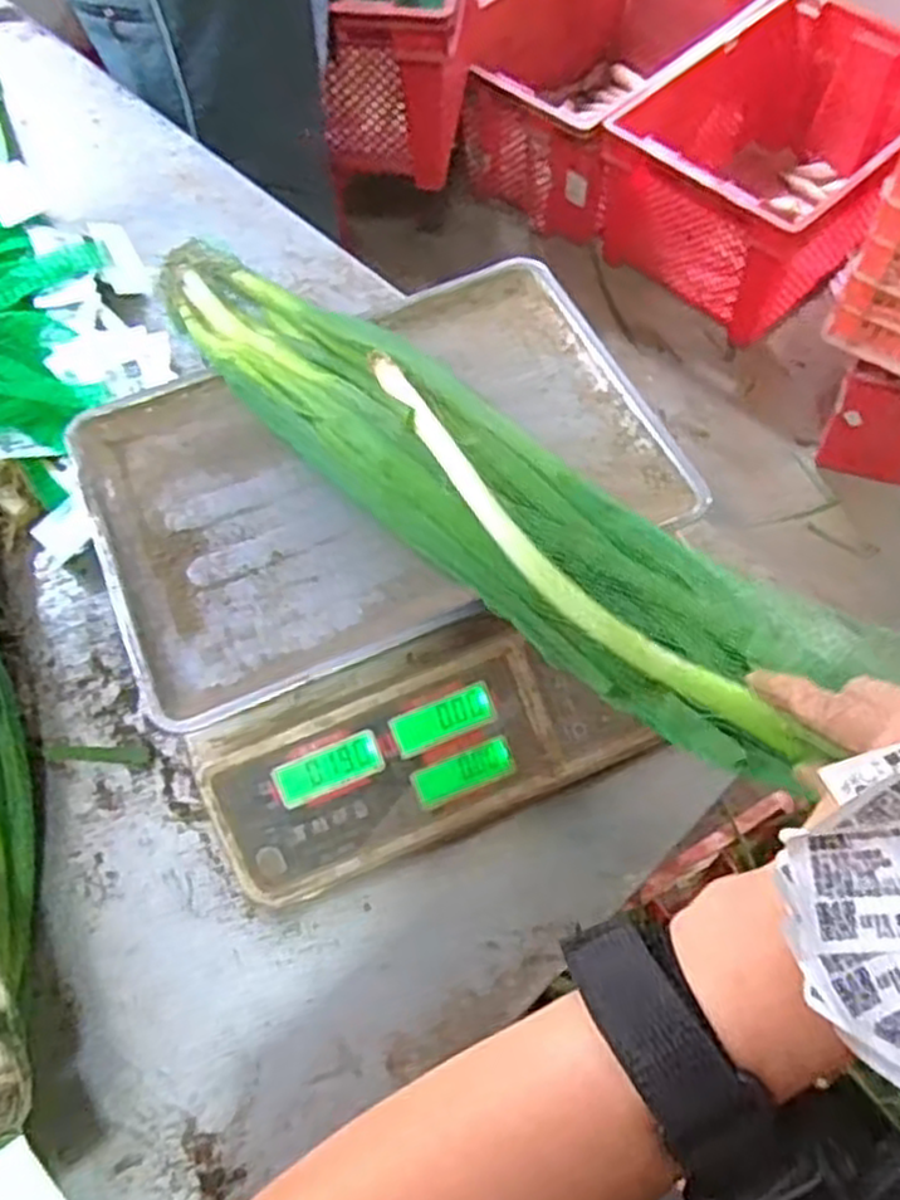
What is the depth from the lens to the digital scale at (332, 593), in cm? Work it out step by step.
Opposite edges: (138, 704), (709, 490)
Actual size across the view ≈ 38.9 cm
Size in pixels = √((709 - 138)² + (704 - 490)²) = 610 px
Focal length ≈ 910 px
Distance from the camera = focal length · actual size / size in pixels = 910 · 38.9 / 610 = 58.0 cm
